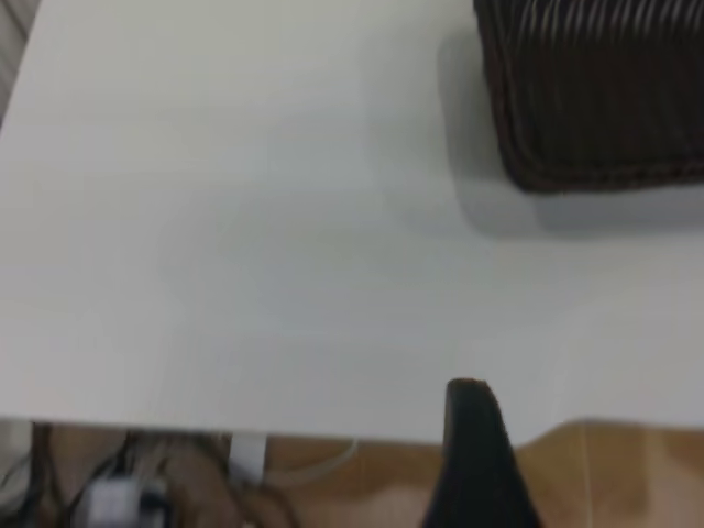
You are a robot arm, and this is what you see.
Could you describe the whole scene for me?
A mostly bare white tabletop fills the view, with part of a dark woven-looking basket at the upper right. Below the table's edge there is a brown floor with a blurry tangle of cables at the lower left. A dark finger-like part, probably the gripper's, reaches in from the bottom.
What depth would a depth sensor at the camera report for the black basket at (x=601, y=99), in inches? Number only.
21.4
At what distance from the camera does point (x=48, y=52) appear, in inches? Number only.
22.4
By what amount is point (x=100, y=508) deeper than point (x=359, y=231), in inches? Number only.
19.8
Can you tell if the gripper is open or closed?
Not clearly; only one dark finger-like part shows
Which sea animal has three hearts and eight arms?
The octopus has three hearts and eight arms.
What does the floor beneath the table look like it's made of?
Wood, or something wood-like
